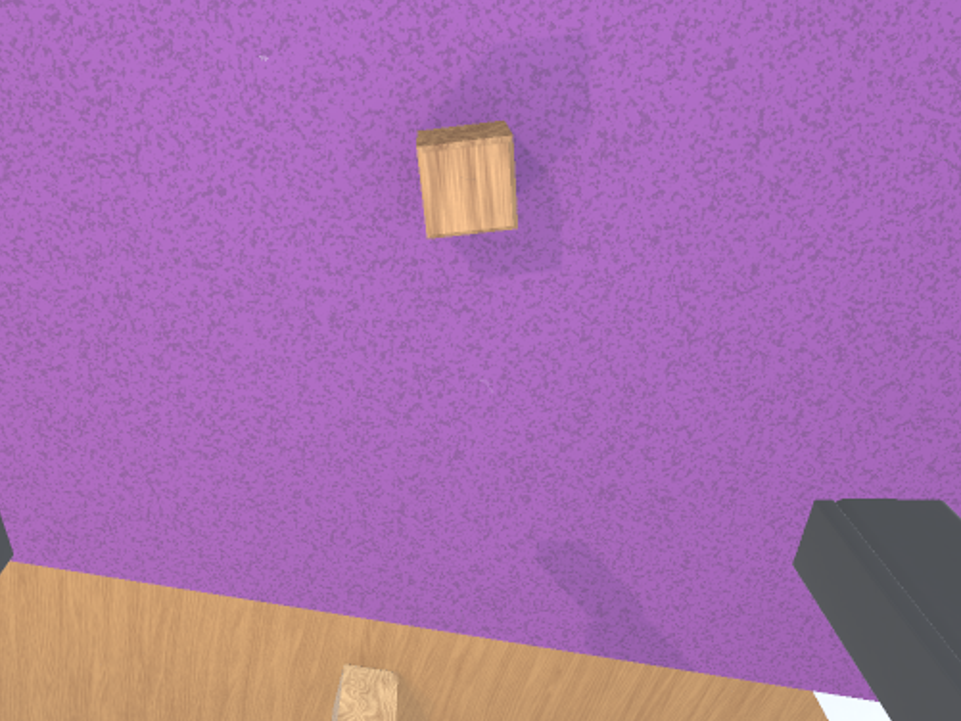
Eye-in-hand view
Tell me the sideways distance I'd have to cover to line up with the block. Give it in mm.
right: 14 mm
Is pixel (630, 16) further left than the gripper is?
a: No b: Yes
a
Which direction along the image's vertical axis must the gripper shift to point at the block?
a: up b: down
a
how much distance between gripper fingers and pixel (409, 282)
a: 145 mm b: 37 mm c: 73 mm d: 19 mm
a
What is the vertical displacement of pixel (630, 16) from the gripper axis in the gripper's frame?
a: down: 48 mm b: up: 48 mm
b
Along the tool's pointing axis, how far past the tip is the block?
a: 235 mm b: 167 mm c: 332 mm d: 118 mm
d
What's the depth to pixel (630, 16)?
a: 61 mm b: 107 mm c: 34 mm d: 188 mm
d
